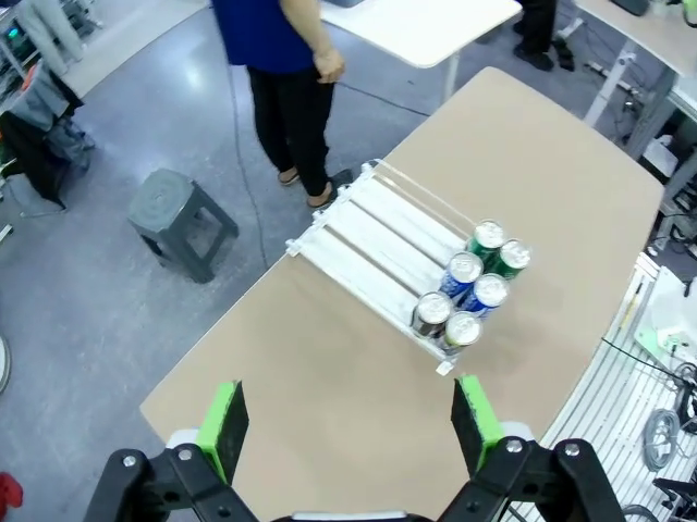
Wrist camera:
(1) is the surface at column 139, row 54 further away than 170 cm from cam
Solution: yes
(2) What distance separates the surface at column 655, row 54 from the dispenser at pixel column 376, row 233 (centimeters)? Use a full sentence.
Solution: The distance from the surface at column 655, row 54 to the dispenser at pixel column 376, row 233 is 122 cm.
(3) How much distance separates the camera from the dispenser at pixel column 376, row 233 (centimeters)? Use a full sentence.
Solution: The z-distance from the camera to the dispenser at pixel column 376, row 233 is 76 cm.
(4) Which has the larger distance to the camera, the surface at column 655, row 54 or the surface at column 174, row 104? Use a full sentence.
Solution: Of the two, the surface at column 655, row 54 and the surface at column 174, row 104, the farther is the surface at column 174, row 104.
(5) How far does the surface at column 65, row 485 lie from the point of view of this shot (centimeters)? Use a full sentence.
Solution: The surface at column 65, row 485 sits 138 cm from the camera.
(6) From the camera's point of view, is the surface at column 480, row 199 more than 50 cm away?
Solution: yes
(7) What distance separates the surface at column 197, row 119 from the camera (centimeters)? Use a full sentence.
Solution: The distance between the lens and the surface at column 197, row 119 is 210 cm.
